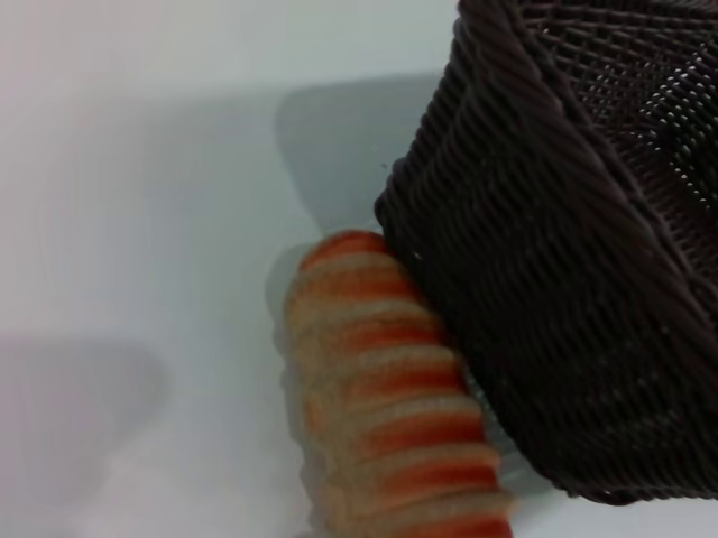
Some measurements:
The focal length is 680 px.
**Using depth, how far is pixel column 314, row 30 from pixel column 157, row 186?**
0.130 m.

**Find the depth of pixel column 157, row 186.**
0.293 m.

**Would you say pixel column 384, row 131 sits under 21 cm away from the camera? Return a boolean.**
False

